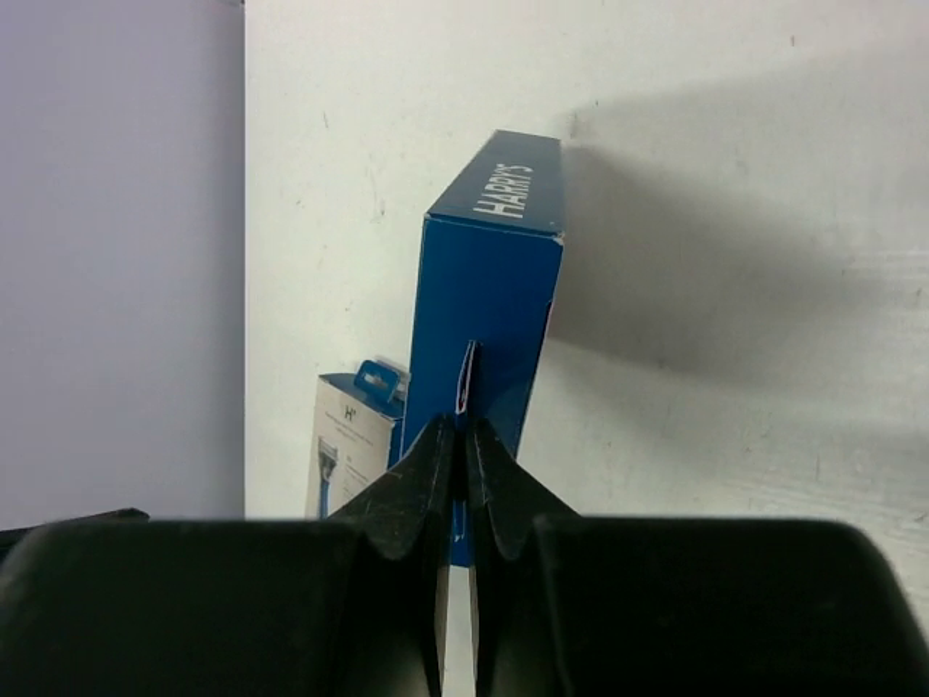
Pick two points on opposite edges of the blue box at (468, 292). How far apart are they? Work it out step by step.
Real size ≈ 3.3 cm
Edge pixels: (418, 287), (551, 301)
Size in pixels = √((551 − 418)² + (301 − 287)²) = 134 px
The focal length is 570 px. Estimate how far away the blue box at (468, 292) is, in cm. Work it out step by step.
Distance = focal length × real size ÷ size in pixels = 570 × 3.3 ÷ 134 = 14.0 cm
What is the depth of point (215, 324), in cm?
71.1
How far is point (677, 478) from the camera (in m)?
0.274
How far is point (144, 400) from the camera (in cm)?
66.2
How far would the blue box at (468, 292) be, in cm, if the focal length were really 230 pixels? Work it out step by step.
Distance = focal length × real size ÷ size in pixels = 230 × 3.3 ÷ 134 = 5.7 cm
